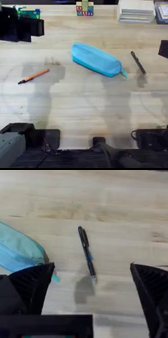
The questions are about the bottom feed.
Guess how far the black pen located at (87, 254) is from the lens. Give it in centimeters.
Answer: 41.7 cm
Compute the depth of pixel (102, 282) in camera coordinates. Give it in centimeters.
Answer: 40.4 cm
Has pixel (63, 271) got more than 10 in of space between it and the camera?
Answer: yes
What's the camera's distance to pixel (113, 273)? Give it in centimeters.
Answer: 40.7 cm
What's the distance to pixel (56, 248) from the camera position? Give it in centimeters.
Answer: 42.9 cm
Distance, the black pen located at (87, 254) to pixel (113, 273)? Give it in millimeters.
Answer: 78 mm
